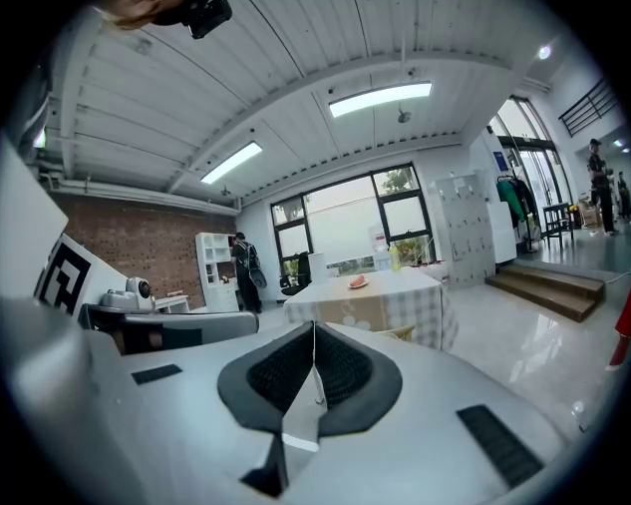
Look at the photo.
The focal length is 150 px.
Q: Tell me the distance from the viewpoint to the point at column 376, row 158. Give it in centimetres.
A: Approx. 255.8 cm
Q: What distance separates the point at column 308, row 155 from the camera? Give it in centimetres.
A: Approx. 254.1 cm
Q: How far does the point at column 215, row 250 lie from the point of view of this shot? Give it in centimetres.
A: Approx. 298.4 cm
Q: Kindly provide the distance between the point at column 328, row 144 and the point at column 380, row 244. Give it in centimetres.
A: Approx. 196.5 cm
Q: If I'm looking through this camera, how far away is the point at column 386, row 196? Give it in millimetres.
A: Approx. 2825 mm
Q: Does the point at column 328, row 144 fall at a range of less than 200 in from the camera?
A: Yes
